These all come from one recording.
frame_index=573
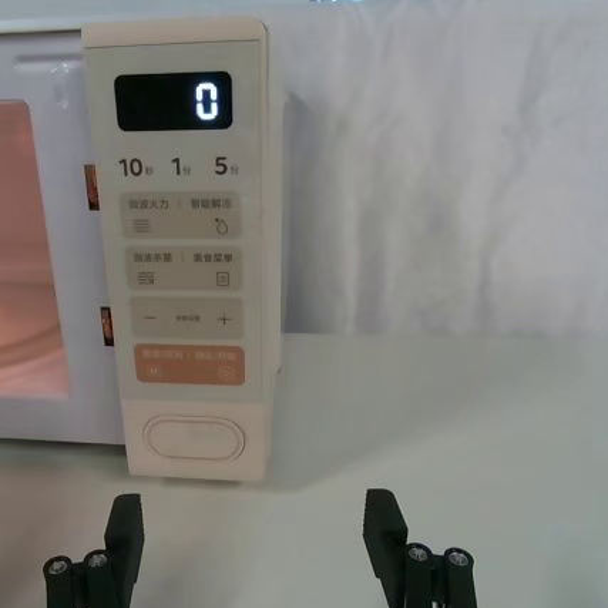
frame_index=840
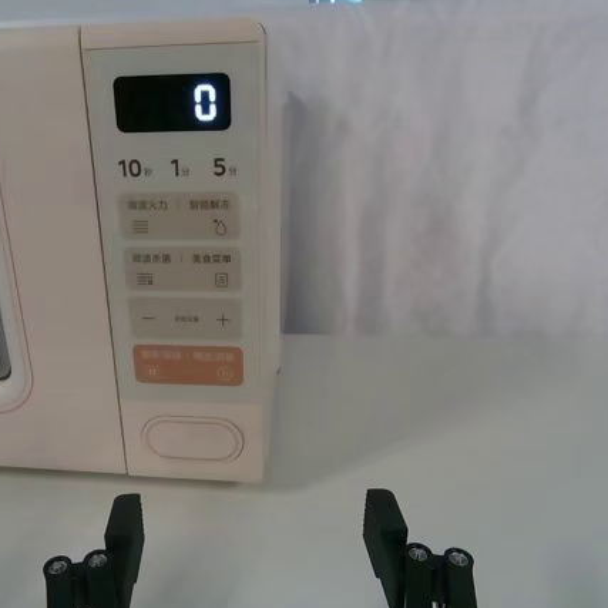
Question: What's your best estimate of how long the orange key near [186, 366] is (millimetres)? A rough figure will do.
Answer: 58

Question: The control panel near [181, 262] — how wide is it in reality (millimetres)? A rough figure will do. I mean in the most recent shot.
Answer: 81

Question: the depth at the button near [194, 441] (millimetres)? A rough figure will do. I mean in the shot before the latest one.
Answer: 315

